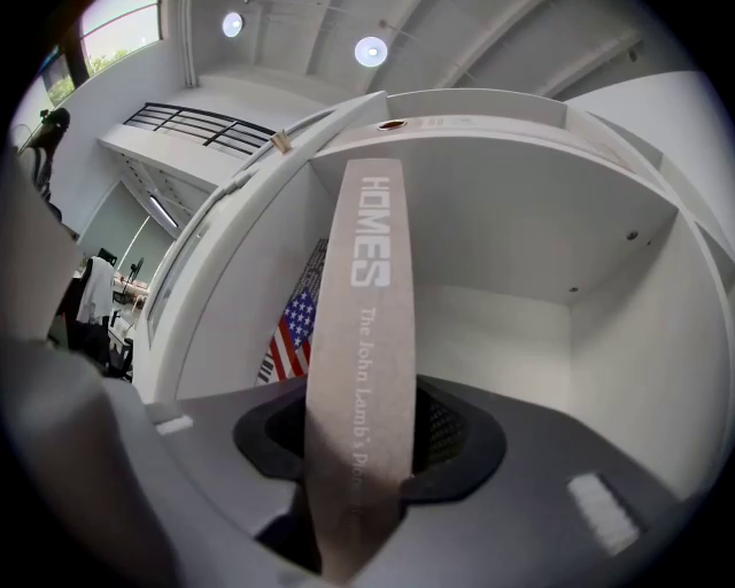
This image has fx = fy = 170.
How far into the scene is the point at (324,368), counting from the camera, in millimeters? 61 mm.
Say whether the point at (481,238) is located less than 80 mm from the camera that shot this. No.
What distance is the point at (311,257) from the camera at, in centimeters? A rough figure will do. 18 cm.
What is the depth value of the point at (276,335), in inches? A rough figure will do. 6 in.
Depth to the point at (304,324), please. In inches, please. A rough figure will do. 6 in.
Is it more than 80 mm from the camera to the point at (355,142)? Yes.
